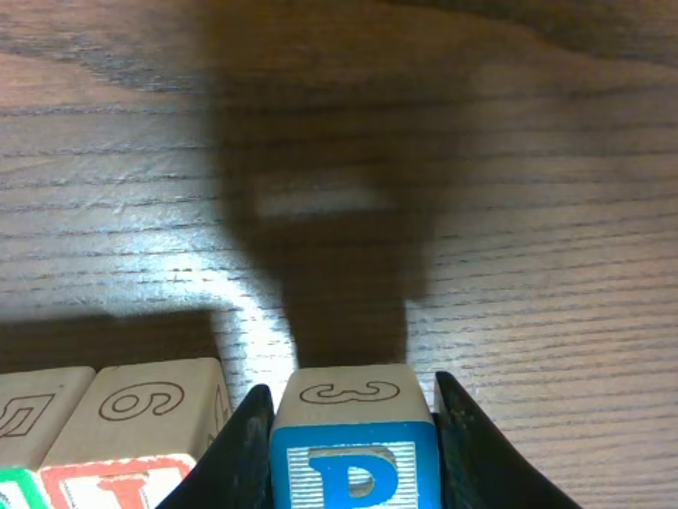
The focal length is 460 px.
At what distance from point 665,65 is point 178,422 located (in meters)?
0.124

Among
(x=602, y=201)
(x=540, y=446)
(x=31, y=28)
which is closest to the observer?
(x=31, y=28)

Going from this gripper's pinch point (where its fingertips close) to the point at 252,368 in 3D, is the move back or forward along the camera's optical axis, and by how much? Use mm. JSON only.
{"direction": "forward", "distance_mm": 20}

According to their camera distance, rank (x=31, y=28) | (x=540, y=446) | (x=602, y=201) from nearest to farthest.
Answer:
(x=31, y=28) → (x=602, y=201) → (x=540, y=446)

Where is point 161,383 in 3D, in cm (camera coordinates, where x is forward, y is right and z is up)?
(10.4, -4.0, -3.0)

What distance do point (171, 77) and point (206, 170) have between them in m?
0.019

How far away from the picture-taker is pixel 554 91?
0.307ft

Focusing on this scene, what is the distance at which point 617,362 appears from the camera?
0.403 ft

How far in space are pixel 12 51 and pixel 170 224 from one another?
0.042 meters

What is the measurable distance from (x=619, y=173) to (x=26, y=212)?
12.9cm

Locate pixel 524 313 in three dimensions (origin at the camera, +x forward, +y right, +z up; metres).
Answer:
(0.115, 0.047, -0.015)

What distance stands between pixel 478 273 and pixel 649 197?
0.139 ft

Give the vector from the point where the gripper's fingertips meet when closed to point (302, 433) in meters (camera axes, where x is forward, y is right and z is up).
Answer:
(-0.012, -0.007, 0.002)

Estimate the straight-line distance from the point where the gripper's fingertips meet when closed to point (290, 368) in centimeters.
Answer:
2.5

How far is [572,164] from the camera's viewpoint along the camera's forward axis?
0.100 m

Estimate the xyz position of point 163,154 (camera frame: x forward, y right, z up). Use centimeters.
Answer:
(9.3, -3.6, 2.0)

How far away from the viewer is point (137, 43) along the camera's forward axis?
8.5 cm

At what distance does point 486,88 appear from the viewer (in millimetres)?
92

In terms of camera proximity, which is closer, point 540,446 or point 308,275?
point 308,275

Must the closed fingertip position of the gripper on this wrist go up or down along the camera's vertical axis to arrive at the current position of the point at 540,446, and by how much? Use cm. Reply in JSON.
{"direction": "down", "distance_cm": 2.2}

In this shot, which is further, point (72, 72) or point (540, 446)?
point (540, 446)

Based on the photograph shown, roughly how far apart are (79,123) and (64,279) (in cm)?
3.5

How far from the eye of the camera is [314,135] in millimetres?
94

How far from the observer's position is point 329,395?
93 millimetres

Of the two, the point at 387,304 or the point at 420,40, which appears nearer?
the point at 420,40

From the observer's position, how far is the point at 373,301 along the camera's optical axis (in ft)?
0.362

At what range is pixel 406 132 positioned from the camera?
0.311 ft
